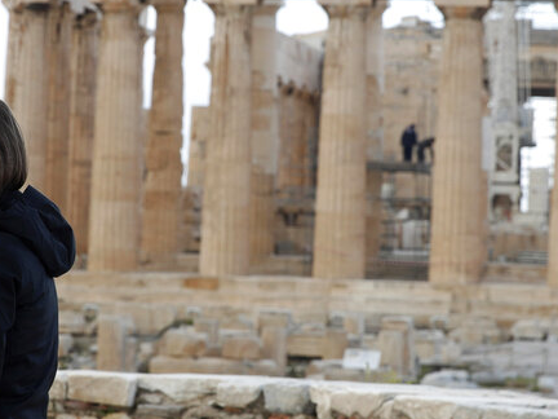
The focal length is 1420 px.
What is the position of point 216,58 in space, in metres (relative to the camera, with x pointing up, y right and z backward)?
(3.41, -1.42, -31.99)

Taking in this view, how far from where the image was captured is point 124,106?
3224cm

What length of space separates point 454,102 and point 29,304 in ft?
90.9

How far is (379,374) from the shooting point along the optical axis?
16.7 m

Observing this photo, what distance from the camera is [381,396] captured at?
8.34m

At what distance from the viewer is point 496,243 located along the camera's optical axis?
39250mm

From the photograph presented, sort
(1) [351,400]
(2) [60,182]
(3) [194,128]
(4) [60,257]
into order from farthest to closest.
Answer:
(3) [194,128], (2) [60,182], (1) [351,400], (4) [60,257]

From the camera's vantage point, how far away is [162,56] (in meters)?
33.4

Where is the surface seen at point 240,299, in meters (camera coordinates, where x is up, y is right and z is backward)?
(-1.95, -0.83, -30.76)

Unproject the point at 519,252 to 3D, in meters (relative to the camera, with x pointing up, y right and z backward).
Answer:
(-1.18, 6.56, -38.77)

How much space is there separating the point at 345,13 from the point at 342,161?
10.8 ft

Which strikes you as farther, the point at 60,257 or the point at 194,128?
the point at 194,128

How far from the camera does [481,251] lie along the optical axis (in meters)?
31.5

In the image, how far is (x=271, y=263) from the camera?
1352 inches

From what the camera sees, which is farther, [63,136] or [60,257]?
[63,136]

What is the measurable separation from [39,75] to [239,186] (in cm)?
534

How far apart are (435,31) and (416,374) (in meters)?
28.9

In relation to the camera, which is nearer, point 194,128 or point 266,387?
point 266,387

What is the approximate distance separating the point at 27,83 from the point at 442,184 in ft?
31.9

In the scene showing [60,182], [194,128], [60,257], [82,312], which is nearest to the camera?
[60,257]

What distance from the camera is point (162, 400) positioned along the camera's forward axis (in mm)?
8641

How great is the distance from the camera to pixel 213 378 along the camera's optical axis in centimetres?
879

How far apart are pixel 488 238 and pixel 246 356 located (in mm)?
20072
